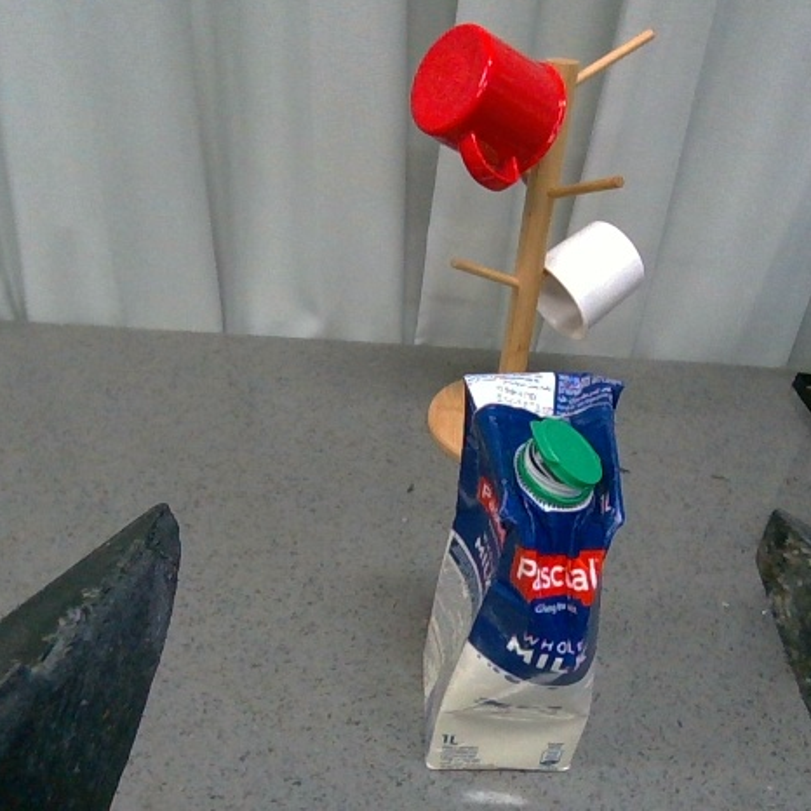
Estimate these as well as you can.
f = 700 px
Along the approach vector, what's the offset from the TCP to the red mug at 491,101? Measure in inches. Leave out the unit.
13.7

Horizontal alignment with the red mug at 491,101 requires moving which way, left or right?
right

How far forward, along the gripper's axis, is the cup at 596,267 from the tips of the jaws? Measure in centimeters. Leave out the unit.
41.6

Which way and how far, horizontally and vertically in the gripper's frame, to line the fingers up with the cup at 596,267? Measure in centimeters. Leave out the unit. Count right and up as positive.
[13.6, -10.2]

